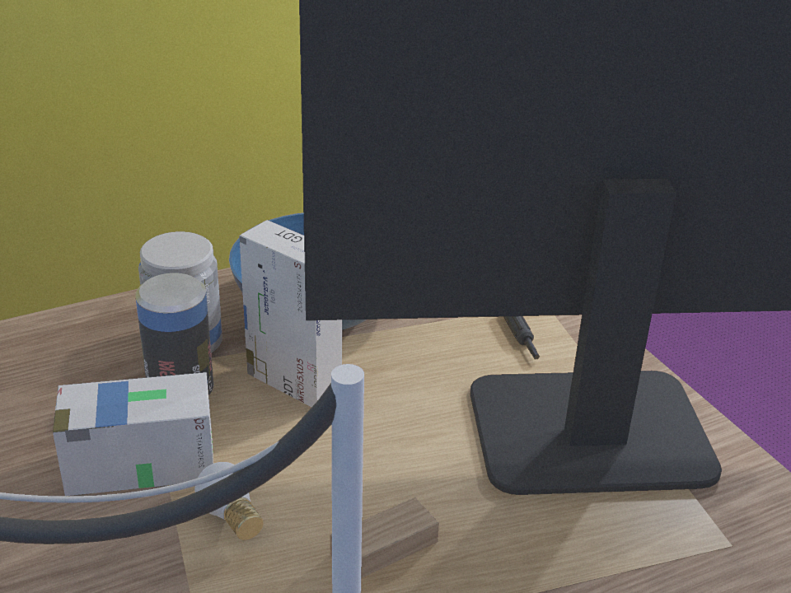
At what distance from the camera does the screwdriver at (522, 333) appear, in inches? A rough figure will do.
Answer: 45 in
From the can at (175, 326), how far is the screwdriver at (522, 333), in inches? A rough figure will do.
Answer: 15 in
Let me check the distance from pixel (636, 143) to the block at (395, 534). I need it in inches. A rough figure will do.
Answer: 15 in
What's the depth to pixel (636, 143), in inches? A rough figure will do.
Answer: 34 in
